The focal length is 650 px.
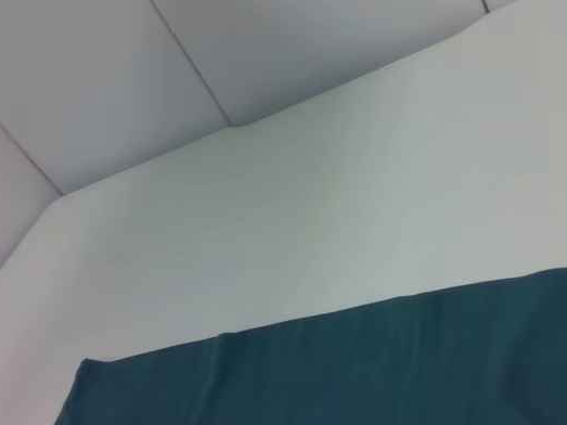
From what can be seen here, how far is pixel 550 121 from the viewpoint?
1.904 feet

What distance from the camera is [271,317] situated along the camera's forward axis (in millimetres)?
577

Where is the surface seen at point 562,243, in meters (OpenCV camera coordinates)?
(0.194, 0.022, 0.463)

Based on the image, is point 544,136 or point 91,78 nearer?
point 544,136

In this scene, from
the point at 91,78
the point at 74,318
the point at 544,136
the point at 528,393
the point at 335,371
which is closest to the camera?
the point at 528,393

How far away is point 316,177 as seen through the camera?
0.732m

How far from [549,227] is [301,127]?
1.406 ft

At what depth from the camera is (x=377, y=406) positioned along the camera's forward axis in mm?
438

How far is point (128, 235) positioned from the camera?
889 mm

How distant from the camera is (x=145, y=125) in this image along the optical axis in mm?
1047

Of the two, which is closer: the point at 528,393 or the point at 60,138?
the point at 528,393

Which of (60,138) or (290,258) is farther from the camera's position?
(60,138)

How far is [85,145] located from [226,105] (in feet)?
0.926

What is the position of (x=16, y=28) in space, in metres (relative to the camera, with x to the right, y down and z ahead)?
(-0.399, -0.275, 0.996)

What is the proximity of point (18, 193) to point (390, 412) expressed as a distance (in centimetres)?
90.3

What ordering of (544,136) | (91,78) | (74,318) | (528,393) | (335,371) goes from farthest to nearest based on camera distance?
(91,78) → (74,318) → (544,136) → (335,371) → (528,393)

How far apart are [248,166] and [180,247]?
0.488 ft

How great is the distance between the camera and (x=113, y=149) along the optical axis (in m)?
1.097

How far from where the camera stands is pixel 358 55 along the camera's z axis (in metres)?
0.875

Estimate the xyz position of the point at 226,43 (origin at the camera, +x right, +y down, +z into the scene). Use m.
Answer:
(-0.080, -0.233, 0.916)

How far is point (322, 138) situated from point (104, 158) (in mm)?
473

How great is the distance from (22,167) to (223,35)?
1.584ft

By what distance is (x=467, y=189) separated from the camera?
56.8cm
